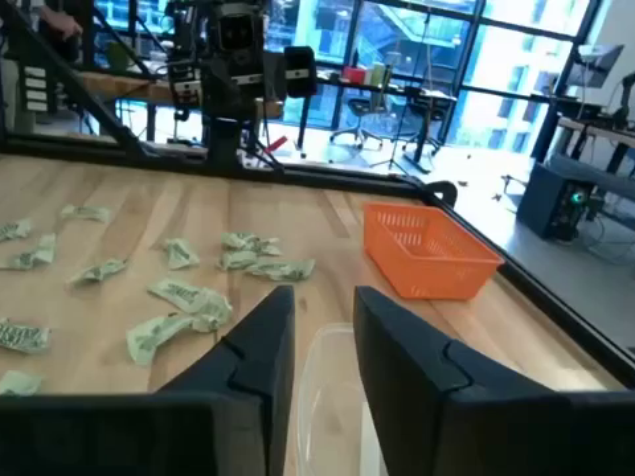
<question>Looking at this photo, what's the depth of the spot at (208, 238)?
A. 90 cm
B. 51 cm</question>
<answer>B</answer>
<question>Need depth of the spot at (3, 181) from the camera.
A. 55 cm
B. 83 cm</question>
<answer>A</answer>
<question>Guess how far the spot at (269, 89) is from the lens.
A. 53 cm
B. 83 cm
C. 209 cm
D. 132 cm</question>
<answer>A</answer>
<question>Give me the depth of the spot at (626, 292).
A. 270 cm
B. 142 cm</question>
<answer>A</answer>
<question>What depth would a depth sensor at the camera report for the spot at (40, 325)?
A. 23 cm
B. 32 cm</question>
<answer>B</answer>
